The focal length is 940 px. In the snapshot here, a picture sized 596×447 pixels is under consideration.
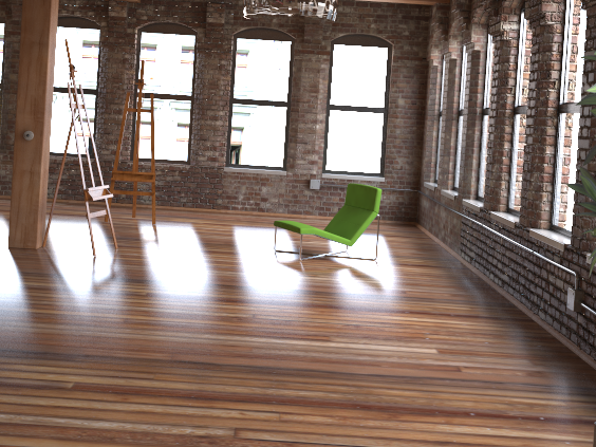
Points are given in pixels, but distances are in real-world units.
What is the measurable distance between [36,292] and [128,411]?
117 inches

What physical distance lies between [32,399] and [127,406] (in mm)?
469

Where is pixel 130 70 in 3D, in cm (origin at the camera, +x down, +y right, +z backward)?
(-232, -255, -1403)

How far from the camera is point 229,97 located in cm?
1420

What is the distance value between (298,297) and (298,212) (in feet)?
21.3

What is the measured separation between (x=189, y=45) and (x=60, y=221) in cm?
380

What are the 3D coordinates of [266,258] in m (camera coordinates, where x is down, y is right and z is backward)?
(0.36, -0.33, -9.88)

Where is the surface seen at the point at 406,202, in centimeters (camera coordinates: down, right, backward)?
(-33, 164, -1428)

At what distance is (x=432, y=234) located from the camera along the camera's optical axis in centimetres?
1281

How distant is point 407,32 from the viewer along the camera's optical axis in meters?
14.0

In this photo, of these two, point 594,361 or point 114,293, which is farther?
point 114,293

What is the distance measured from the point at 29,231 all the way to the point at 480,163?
16.4 ft

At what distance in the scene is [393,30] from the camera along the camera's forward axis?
1395 centimetres

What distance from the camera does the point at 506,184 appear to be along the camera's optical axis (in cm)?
928

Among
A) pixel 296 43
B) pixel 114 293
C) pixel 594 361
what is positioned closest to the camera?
pixel 594 361

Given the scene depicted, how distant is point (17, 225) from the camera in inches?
369

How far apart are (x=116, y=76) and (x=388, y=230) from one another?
4.69 meters

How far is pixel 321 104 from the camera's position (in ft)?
46.3

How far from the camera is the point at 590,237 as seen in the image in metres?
6.46

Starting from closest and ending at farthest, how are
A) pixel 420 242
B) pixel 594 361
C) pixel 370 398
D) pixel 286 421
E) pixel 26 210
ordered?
pixel 286 421 → pixel 370 398 → pixel 594 361 → pixel 26 210 → pixel 420 242

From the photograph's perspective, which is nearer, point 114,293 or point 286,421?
point 286,421

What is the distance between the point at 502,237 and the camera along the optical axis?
8.70 metres

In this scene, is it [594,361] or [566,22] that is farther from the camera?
[566,22]
